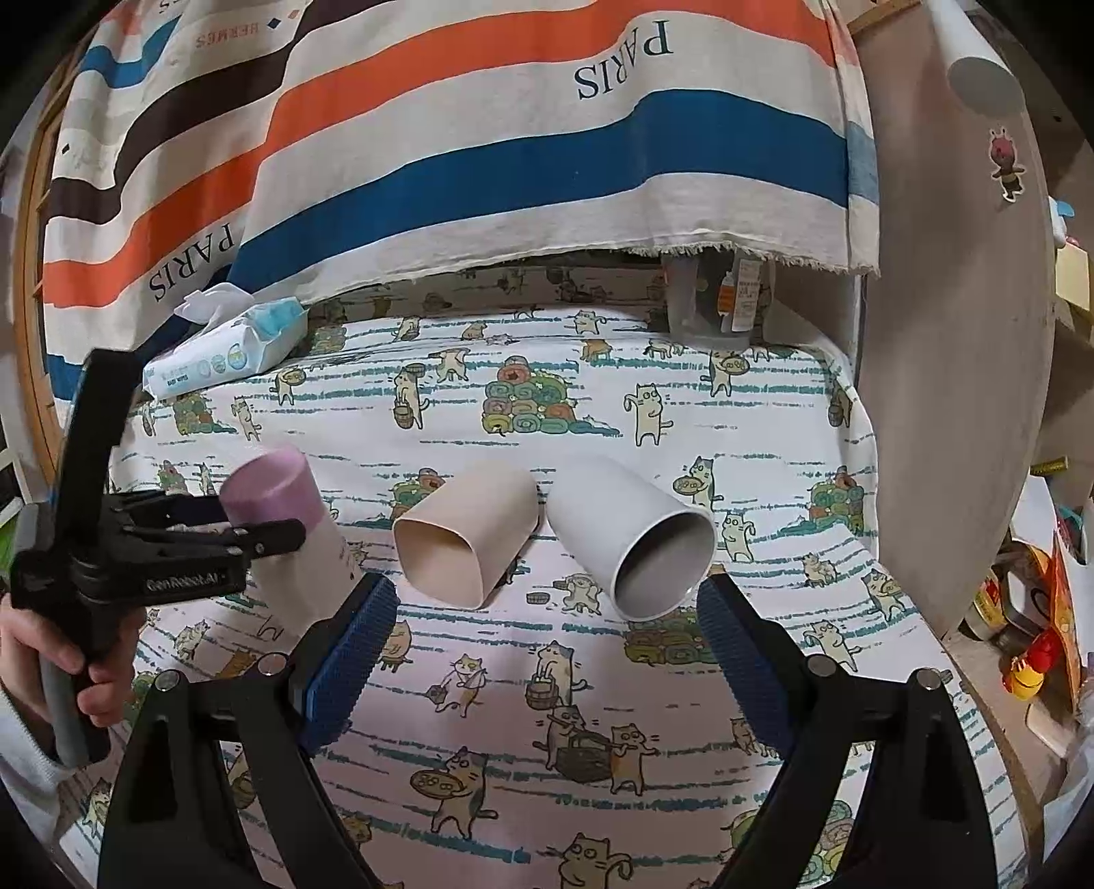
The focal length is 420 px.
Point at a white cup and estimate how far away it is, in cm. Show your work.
Pixel: (658, 560)
Endpoints: (598, 584), (652, 485)
Span in the image = √((652 - 598)² + (584 - 485)²) = 113 px
True span ≈ 7.3 cm
Distance from the camera = focal length × true span / span in the image = 420 × 7.3 / 113 = 27.1 cm
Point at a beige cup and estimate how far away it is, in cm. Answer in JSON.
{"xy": [484, 532], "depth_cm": 26.1}
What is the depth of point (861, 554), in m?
0.27
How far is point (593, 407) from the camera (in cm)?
33.5
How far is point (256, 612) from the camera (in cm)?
25.5
